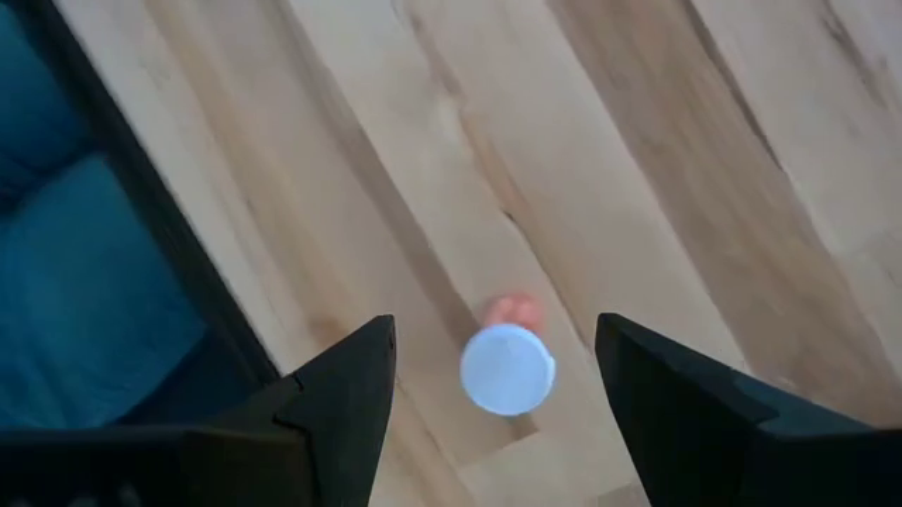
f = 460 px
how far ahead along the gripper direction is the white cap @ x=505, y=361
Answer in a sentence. Moving straight along its axis, the tool tip reaches the level of the white cap @ x=505, y=361 after 1.9 centimetres.
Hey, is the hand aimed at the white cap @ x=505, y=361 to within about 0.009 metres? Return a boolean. False
